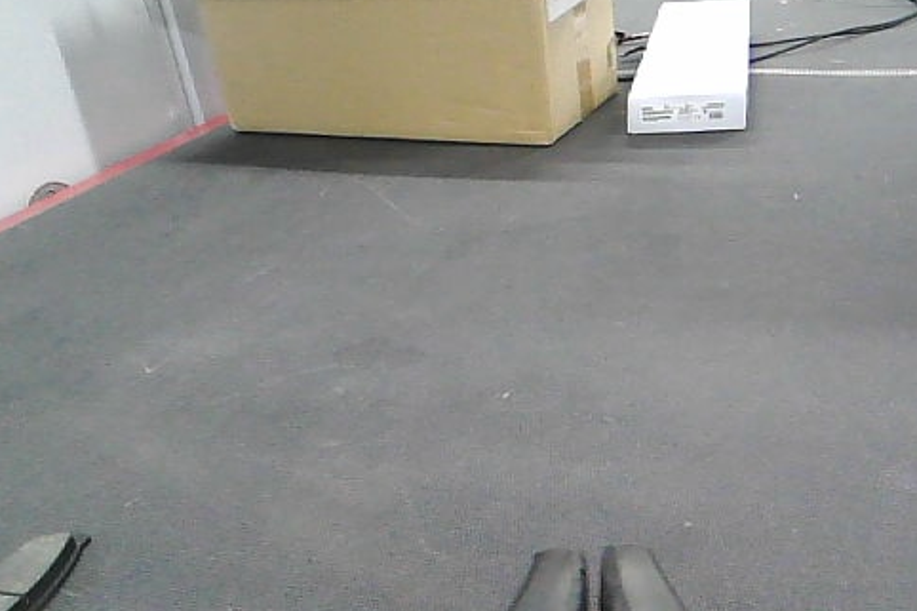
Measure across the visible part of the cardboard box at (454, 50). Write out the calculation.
Actual span ≈ 51.0 cm
Edges: (214, 50), (615, 50)
Span in the image = 615 − 214 = 401 px
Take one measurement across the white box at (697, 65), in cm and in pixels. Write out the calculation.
Actual span ≈ 13.8 cm
Edges: (640, 65), (748, 65)
Span in the image = 748 − 640 = 108 px
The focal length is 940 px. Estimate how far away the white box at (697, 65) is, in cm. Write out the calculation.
Depth = focal length × actual span ÷ span in the image = 940 × 13.8 ÷ 108 = 120.1 cm
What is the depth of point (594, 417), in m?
0.600
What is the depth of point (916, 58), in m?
1.326
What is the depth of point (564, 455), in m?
0.567
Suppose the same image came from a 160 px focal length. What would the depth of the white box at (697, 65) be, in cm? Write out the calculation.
Depth = focal length × actual span ÷ span in the image = 160 × 13.8 ÷ 108 = 20.4 cm
